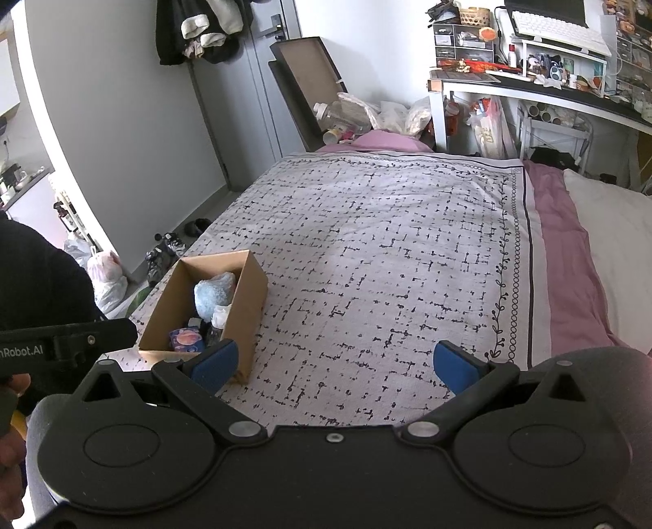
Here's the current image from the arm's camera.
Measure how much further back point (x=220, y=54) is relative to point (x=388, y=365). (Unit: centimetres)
I'd say 79.4 centimeters.

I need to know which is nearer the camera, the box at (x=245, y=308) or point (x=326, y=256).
I'd say the box at (x=245, y=308).

